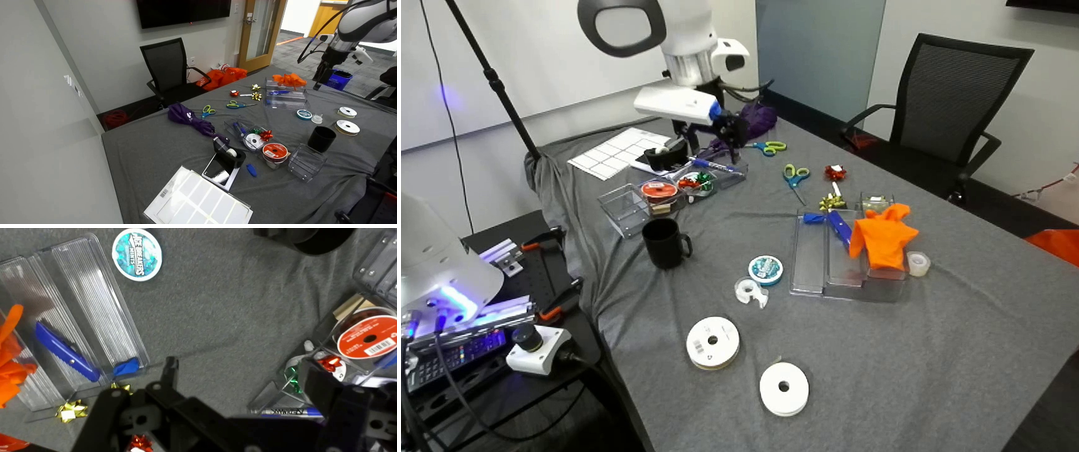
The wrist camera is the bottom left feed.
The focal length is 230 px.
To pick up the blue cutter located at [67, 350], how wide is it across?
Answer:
about 2.8 centimetres
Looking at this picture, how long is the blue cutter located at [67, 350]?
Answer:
about 14.9 centimetres
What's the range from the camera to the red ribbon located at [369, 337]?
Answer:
about 39.2 centimetres
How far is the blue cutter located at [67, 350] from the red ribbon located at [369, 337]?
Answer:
about 54.4 centimetres
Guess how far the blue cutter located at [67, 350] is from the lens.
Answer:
about 43.0 centimetres
